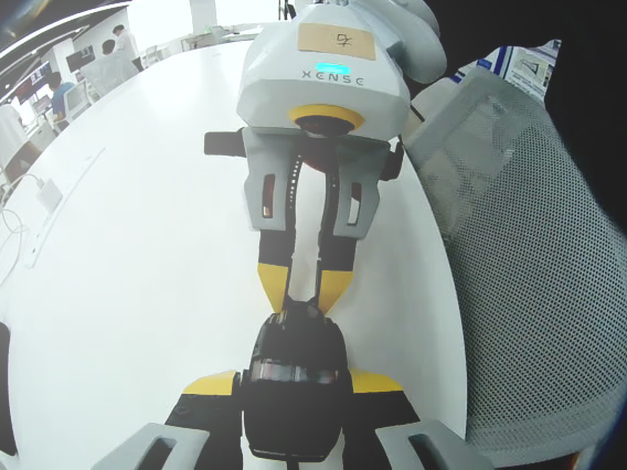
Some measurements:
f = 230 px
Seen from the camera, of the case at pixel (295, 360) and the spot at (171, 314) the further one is the spot at (171, 314).
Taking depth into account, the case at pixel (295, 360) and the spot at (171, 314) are 5.5 inches apart.
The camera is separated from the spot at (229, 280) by 7.4 inches.
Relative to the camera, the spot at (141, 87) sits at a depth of 23.2 inches.
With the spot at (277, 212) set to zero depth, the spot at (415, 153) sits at 7.9 inches.
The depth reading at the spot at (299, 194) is 10.0 inches.
